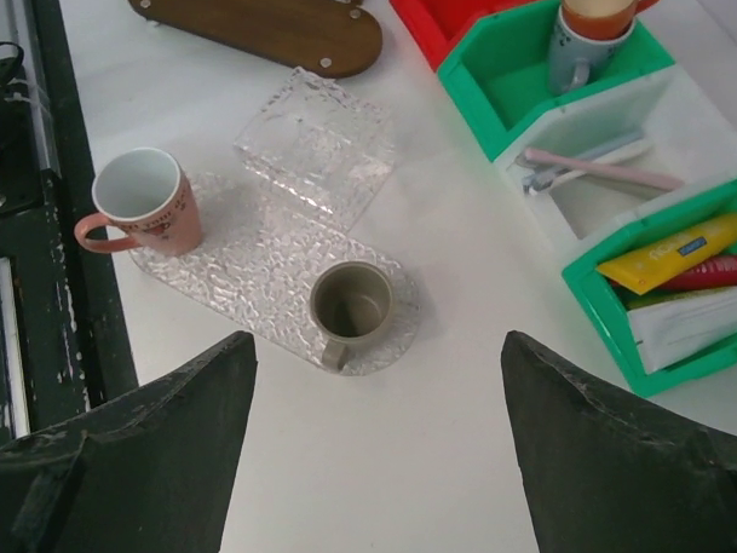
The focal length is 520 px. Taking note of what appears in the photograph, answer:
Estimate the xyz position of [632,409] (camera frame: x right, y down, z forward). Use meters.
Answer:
(0.046, 0.023, 0.088)

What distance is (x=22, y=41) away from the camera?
59.8cm

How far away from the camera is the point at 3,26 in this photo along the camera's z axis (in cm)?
60.6

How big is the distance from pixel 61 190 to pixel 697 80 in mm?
676

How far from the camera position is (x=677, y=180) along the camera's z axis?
0.49 m

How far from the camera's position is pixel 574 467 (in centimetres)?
9.3

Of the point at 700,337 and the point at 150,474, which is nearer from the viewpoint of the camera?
the point at 150,474

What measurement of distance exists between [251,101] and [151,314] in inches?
9.71

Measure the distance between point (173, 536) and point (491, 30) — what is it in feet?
1.68

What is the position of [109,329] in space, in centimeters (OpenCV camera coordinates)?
(-22.8, 4.7, 46.5)

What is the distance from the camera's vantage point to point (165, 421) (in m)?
0.09

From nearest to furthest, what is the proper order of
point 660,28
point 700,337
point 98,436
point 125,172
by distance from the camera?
1. point 98,436
2. point 700,337
3. point 125,172
4. point 660,28

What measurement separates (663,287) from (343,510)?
12.29 inches

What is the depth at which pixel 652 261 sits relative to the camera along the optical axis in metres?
0.40

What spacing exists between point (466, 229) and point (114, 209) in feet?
0.99

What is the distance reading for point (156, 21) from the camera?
58.1 cm

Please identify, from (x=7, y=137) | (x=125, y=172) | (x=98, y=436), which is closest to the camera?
(x=98, y=436)

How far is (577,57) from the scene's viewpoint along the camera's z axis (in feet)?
1.56

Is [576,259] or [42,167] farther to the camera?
[42,167]

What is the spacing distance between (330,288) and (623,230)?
0.23 metres

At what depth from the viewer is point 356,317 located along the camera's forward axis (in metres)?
0.45

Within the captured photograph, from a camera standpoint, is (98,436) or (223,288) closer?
(98,436)

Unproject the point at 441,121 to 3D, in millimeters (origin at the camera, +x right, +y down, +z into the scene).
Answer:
(76, -160, 540)
